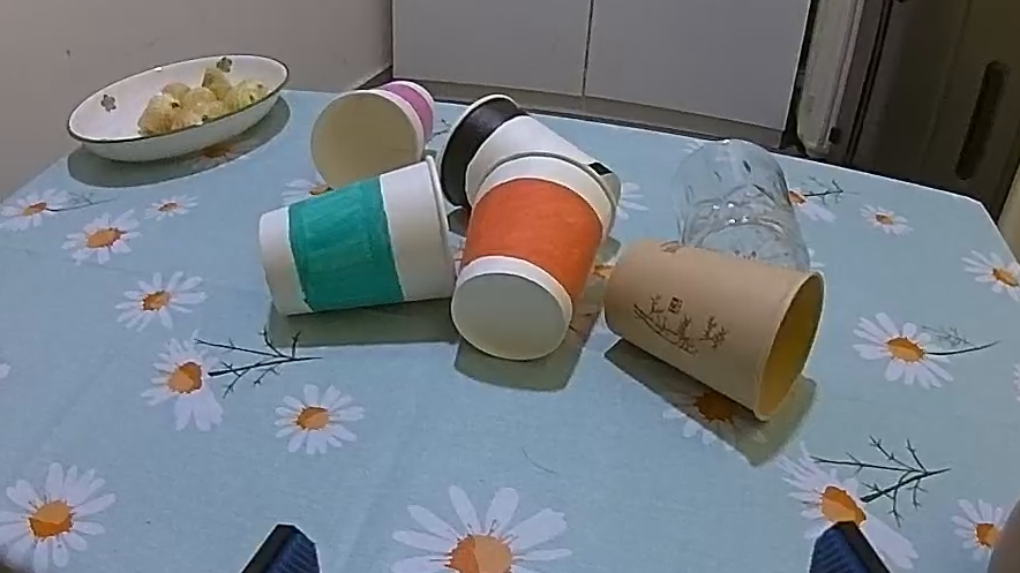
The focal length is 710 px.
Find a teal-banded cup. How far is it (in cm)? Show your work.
Location: (372, 242)
Opposite edges: (344, 186), (365, 305)
Size in the image = sqrt((365 - 344)^2 + (305 - 186)^2) = 121 px
True size: about 5.9 cm
Depth = focal length * true size / size in the image = 710 * 5.9 / 121 = 34.6 cm
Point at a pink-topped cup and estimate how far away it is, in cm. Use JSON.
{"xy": [372, 133], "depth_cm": 42.7}
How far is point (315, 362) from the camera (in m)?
0.33
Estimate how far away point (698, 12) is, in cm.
149.5
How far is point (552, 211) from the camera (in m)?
0.33
